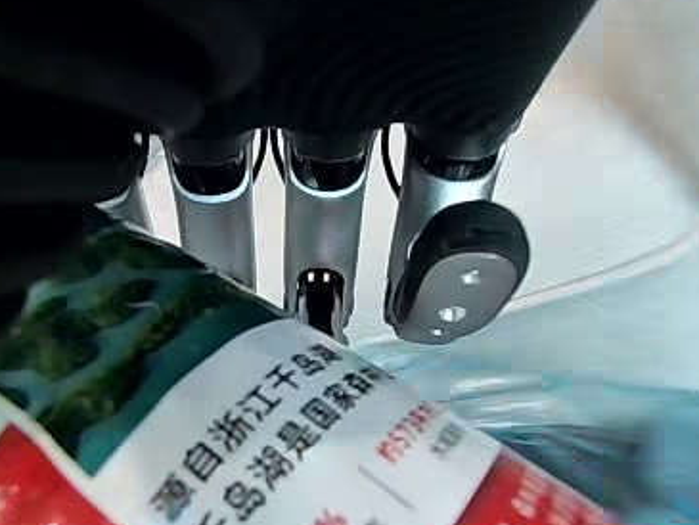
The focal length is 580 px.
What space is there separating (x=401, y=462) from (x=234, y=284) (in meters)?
0.039

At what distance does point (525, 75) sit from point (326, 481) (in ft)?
0.184

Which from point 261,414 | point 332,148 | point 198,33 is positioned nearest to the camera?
point 198,33

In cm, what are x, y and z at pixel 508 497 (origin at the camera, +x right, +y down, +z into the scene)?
(1.9, 2.8, 7.0)

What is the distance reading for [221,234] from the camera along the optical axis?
12.7cm

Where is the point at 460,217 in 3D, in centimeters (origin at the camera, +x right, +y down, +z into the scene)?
(2.0, -0.8, 11.3)

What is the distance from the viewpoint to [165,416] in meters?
0.070

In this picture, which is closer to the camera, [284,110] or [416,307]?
[284,110]

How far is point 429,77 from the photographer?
0.075 meters

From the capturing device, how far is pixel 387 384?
0.081 metres

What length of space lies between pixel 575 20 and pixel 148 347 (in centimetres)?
6.6

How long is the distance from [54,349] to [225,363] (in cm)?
2.4

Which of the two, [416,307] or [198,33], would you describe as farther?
[416,307]

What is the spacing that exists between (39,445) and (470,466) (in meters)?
0.055

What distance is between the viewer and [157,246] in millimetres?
95

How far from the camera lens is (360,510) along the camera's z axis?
0.211ft

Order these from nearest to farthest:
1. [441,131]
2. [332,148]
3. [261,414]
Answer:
1. [261,414]
2. [441,131]
3. [332,148]

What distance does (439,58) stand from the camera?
0.072 m

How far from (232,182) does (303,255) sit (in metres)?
0.024

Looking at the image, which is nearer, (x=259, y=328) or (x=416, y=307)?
(x=259, y=328)

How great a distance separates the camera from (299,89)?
0.235 feet

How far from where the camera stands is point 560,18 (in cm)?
7.1

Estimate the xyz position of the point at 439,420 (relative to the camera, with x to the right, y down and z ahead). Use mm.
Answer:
(12, 21, 78)
